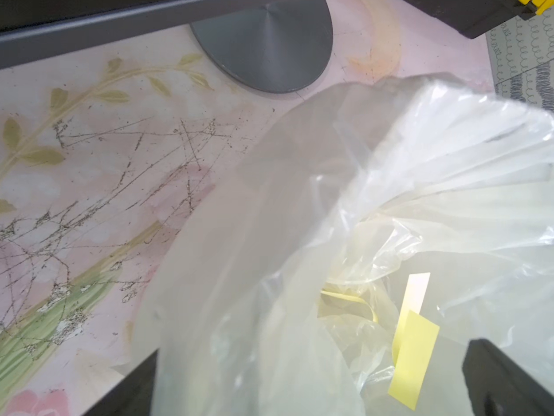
1. The surface at (101,314) is how far from the camera? Roughly is fine. Say it as you would aloud.
thirty-one centimetres
2. What's the depth of the surface at (197,90) in this frame? Roughly is fine. Say it as you would aloud.
thirty-five centimetres
3. Seen from the camera, which is farther off, the surface at (146,47) or the surface at (150,410)?
the surface at (146,47)
4. Is it the case that the surface at (311,70) is closer to the camera than the surface at (527,184)?
nope
5. Please report the distance between the lens and the surface at (422,21). Roughly is fine. Say it as you would aloud.
forty-seven centimetres
6. how far the surface at (101,314) from the surface at (150,410)
Roughly is fine. Say it as you would aloud.
twenty-six centimetres
7. Tell me the distance between the surface at (146,47) and the surface at (311,70). Roughly is fine. Say it as you would aloud.
nineteen centimetres
